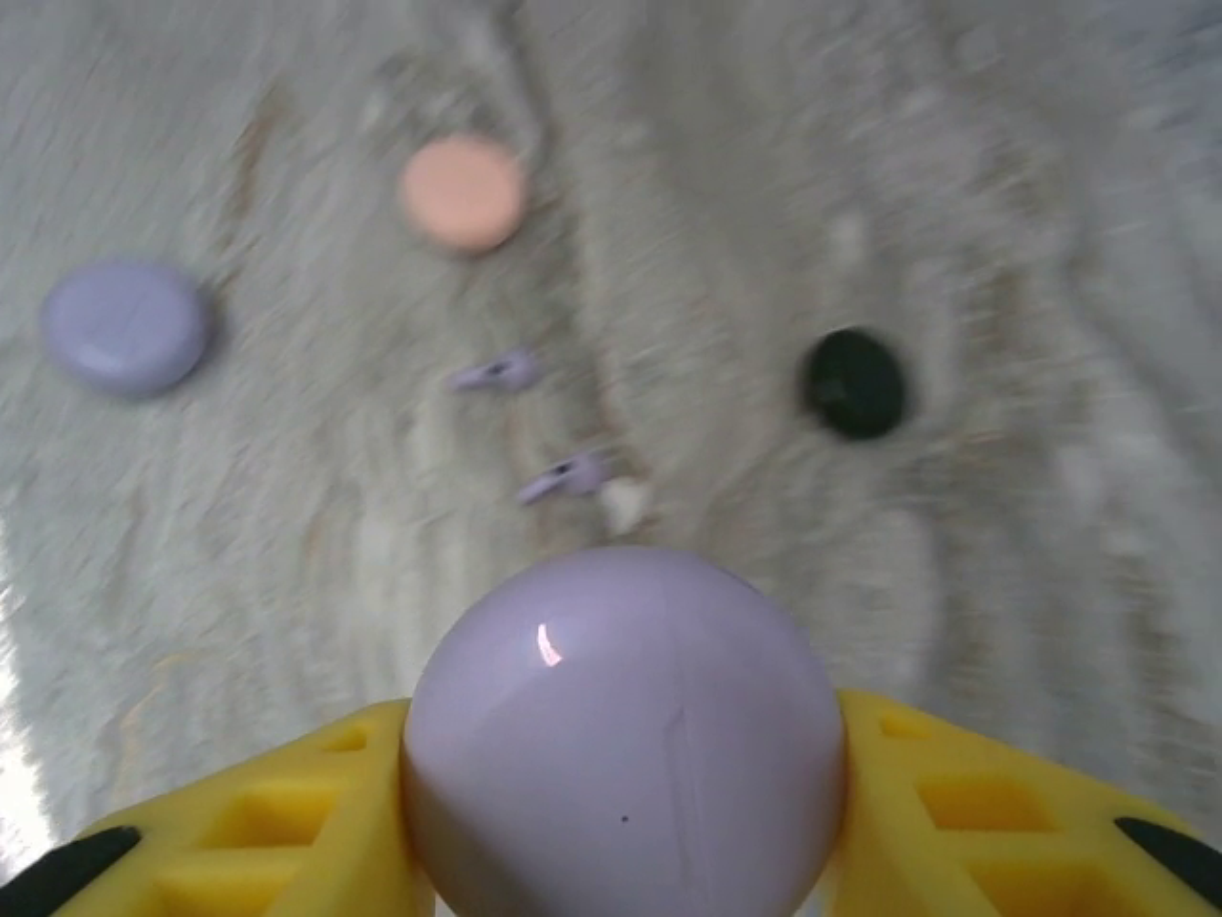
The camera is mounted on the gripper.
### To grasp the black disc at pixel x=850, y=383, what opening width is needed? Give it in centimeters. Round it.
About 5 cm.

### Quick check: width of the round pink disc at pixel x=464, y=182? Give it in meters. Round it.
About 0.05 m.

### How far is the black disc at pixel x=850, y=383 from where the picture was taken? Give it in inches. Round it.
About 12 in.

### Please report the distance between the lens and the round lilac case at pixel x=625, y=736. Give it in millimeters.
About 72 mm.

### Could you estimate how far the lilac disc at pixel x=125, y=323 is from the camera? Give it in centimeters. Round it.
About 25 cm.

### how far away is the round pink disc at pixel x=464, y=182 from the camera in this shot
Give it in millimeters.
About 295 mm.

